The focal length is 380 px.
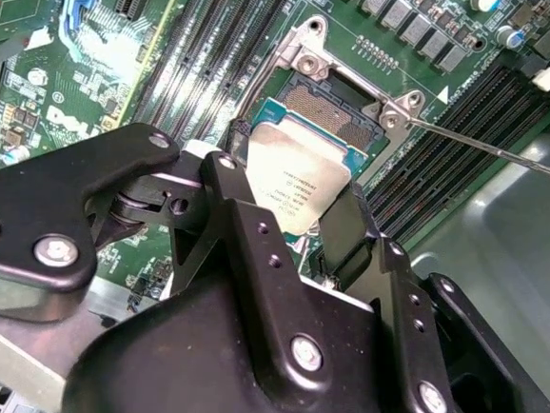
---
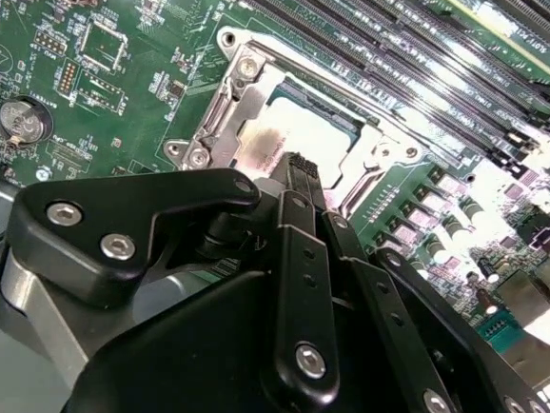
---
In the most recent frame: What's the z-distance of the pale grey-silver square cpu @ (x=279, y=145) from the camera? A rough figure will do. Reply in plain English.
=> Roughly 6 inches from the viewpoint.
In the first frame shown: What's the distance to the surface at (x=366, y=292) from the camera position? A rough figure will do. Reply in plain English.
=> Roughly 4 inches.
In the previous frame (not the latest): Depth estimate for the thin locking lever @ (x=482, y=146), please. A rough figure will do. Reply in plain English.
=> Roughly 5 inches from the viewpoint.
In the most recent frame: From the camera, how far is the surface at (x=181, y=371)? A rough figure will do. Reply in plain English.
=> About 2 inches.
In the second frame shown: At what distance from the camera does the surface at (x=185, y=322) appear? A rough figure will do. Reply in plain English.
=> I'd estimate 3 inches.
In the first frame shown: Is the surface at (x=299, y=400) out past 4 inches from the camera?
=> no
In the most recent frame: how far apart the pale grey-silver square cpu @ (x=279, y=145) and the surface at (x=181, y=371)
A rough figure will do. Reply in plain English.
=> Roughly 5 inches in a straight line.
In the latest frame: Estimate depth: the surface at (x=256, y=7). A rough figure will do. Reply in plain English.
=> 6 inches.
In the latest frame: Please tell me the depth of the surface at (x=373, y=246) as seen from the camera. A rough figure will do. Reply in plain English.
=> 8 inches from the camera.
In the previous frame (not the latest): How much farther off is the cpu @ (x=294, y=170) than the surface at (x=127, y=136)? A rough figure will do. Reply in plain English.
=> That's about 2 inches.
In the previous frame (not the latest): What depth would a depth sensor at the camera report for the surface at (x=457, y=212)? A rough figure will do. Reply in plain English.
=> It's 8 inches away.
